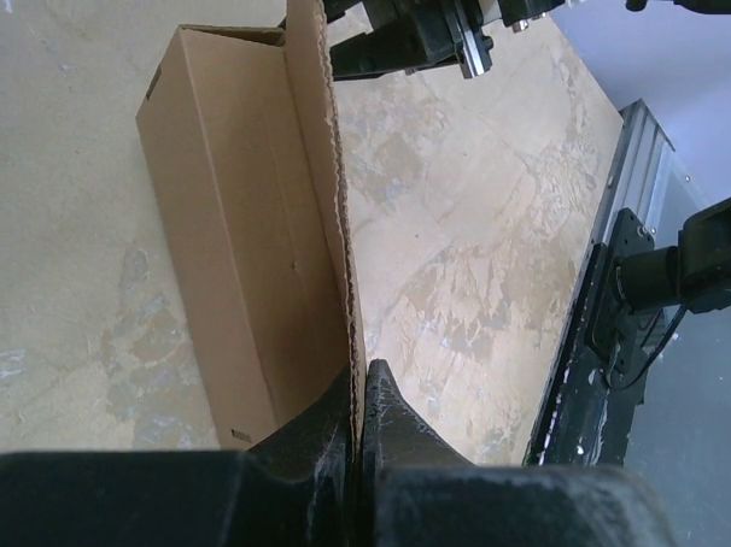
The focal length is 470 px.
Q: Is the tool tip left of the box @ (x=237, y=121)?
A: no
Q: How far must the jaws travel forward to reach the level of the box @ (x=237, y=121) in inches? Number only.
A: 3.6
